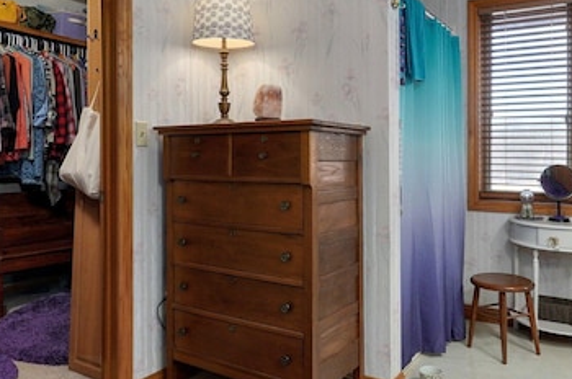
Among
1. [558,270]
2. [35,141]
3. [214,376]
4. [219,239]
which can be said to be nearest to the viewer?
[219,239]

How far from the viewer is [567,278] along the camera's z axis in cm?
321

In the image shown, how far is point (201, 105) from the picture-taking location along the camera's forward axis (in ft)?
9.04

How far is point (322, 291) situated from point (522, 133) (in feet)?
6.49

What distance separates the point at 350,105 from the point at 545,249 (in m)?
1.46

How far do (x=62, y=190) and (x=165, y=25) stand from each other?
2085 millimetres

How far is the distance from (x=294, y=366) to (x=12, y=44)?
322 cm

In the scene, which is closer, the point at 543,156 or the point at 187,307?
the point at 187,307

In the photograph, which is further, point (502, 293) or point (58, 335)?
point (58, 335)

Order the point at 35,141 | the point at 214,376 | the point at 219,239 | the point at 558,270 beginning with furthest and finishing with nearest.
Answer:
1. the point at 35,141
2. the point at 558,270
3. the point at 214,376
4. the point at 219,239

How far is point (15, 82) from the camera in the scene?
370 cm

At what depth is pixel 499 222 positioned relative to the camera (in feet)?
11.2

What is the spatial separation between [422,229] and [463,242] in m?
0.77

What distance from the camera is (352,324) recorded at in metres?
2.38

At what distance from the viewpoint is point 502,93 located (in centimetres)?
342

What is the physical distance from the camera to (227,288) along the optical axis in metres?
2.30

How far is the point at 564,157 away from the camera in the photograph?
127 inches

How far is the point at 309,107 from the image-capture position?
8.49 feet

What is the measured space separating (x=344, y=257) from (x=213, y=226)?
0.57 m

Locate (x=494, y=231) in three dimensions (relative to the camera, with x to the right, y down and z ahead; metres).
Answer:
(1.34, 0.27, 3.43)

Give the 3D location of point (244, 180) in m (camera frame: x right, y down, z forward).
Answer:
(-0.16, -0.04, 2.20)

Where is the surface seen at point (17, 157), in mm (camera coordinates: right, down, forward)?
(-1833, -228, 3836)

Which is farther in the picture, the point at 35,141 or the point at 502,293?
the point at 35,141
